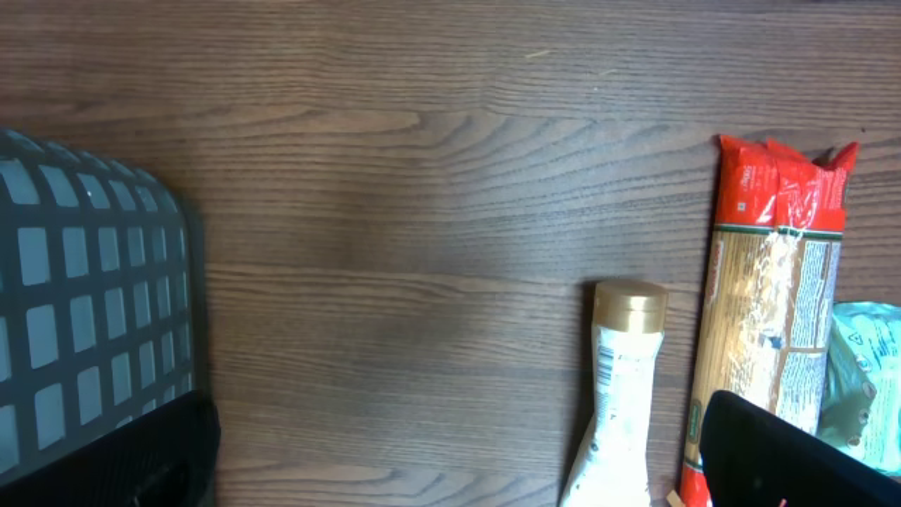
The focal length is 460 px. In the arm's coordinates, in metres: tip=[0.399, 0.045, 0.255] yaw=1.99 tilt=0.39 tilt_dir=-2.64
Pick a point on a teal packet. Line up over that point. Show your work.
Teal packet: at (862, 403)
Spot straight below the gripper: (462, 276)
Offset right in the image ~ 0.287 m
Offset up in the image ~ -0.083 m
Image right, in the arm's axes = (cos(yaw), sin(yaw)) = (cos(1.99), sin(1.99)) = (-0.407, 0.913)
Image up, in the arm's axes = (-sin(yaw), cos(yaw)) = (-0.913, -0.407)
Move = offset right * image right + offset up * image up = 0.287 * (-0.407, 0.913) + (-0.083) * (-0.913, -0.407) = (-0.041, 0.296) m
Target = tip + move = (0.399, 0.045) + (-0.041, 0.296) = (0.358, 0.341) m
Length of the move = sqrt((-0.041)**2 + 0.296**2) = 0.299 m
Lined up already (within 0.02 m)? 0.299 >= 0.02, so no
